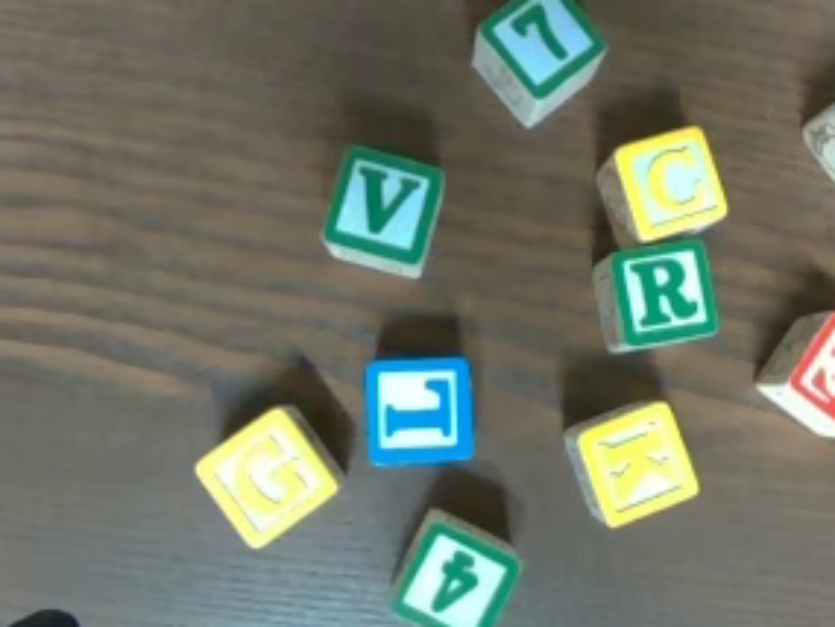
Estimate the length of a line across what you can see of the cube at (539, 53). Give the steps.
Actual span ≈ 3.3 cm
Endpoints: (504, 9), (572, 94)
Apparent span = √((572 − 504)² + (94 − 9)²) = 109 px
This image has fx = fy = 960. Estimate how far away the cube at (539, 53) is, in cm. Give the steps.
Distance = focal length × actual span ÷ apparent span = 960 × 3.3 ÷ 109 = 29.1 cm
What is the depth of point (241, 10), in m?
0.31
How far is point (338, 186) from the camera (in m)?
0.28
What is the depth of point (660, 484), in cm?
28.6
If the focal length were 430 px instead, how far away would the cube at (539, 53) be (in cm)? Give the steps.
Distance = focal length × actual span ÷ apparent span = 430 × 3.3 ÷ 109 = 13.0 cm
